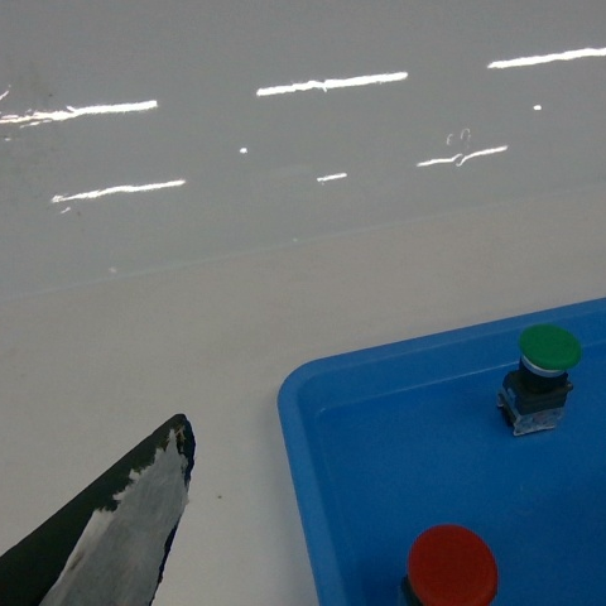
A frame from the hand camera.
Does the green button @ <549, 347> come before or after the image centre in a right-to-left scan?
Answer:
before
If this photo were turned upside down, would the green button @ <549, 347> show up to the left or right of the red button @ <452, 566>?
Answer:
left
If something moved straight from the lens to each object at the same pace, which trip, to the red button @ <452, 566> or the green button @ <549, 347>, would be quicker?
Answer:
the red button
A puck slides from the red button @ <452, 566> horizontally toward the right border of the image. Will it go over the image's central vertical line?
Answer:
no
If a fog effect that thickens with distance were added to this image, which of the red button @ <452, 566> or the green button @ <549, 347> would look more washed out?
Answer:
the green button
